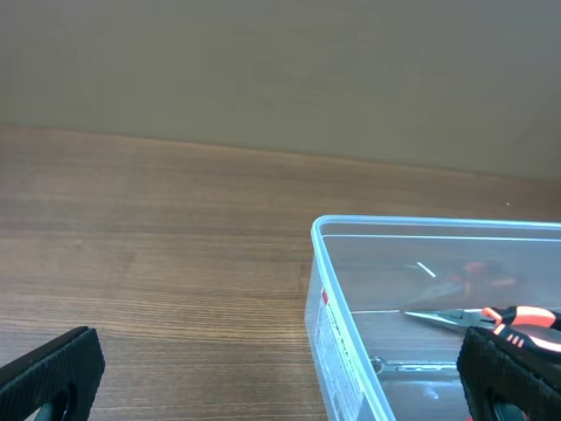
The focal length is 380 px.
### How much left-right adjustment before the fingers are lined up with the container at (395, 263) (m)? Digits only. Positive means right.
0.097

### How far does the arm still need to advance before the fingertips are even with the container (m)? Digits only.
0.203

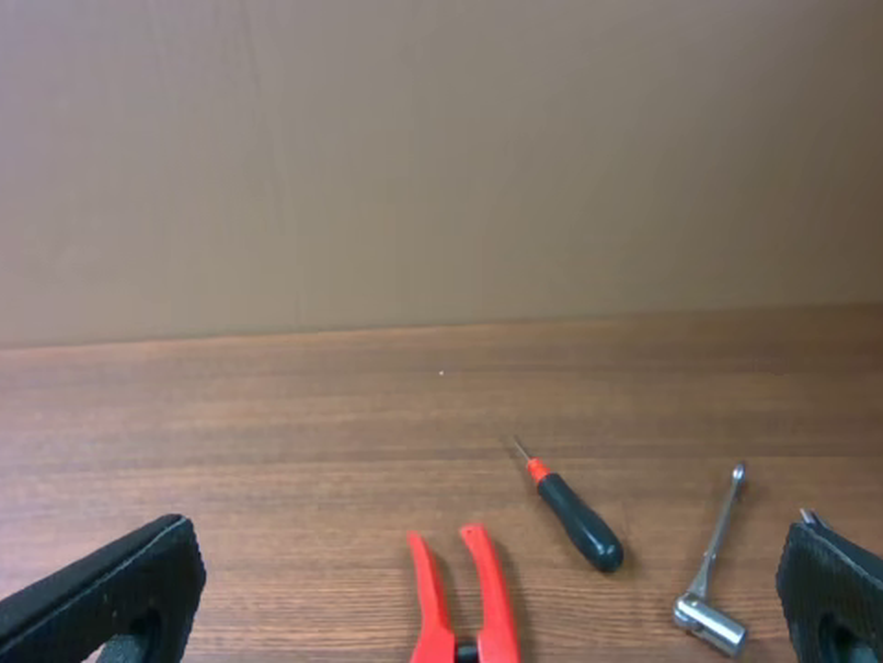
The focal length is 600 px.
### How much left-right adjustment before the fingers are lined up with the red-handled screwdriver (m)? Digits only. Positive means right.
0.055

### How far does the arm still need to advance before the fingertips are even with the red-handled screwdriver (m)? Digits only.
0.182

